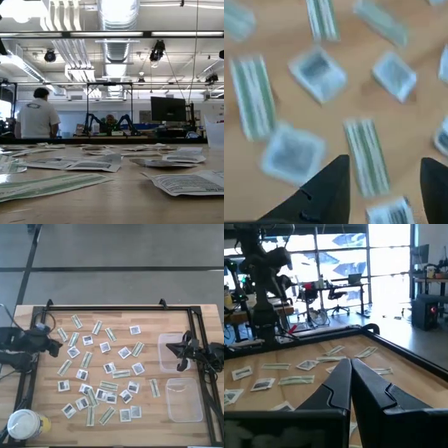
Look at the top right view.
The true width of the striped strip near (366, 153) is 3.0 centimetres.
The longest measurement of the striped strip near (366, 153) is around 8.2 centimetres.
